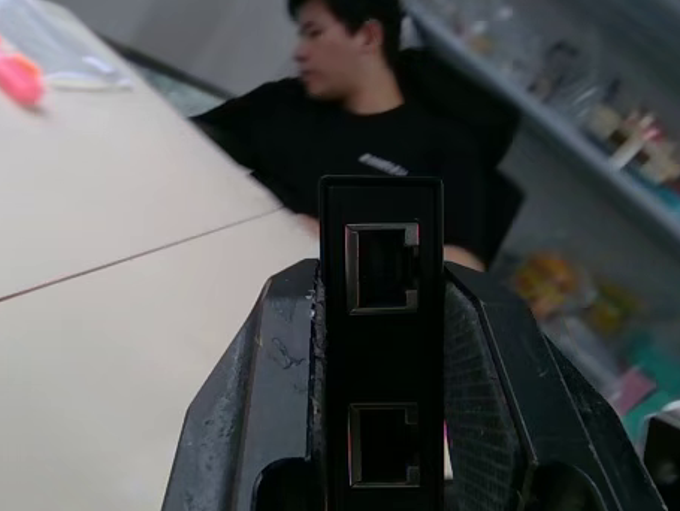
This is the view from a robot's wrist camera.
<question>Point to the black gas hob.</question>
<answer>black gas hob not found</answer>
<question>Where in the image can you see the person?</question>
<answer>366,102</answer>
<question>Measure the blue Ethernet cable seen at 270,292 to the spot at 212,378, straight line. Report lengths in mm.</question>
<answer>no blue Ethernet cable visible</answer>
